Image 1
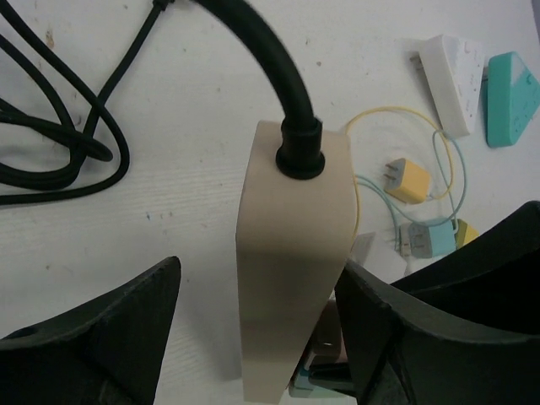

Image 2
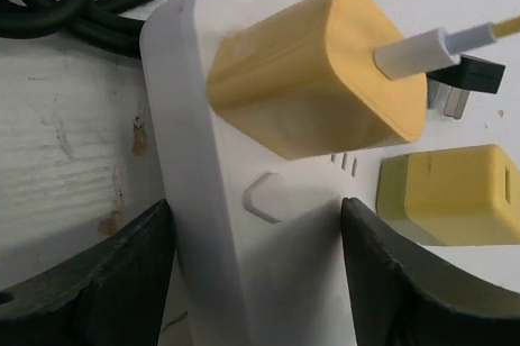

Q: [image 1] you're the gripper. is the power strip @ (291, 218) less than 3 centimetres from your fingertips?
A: no
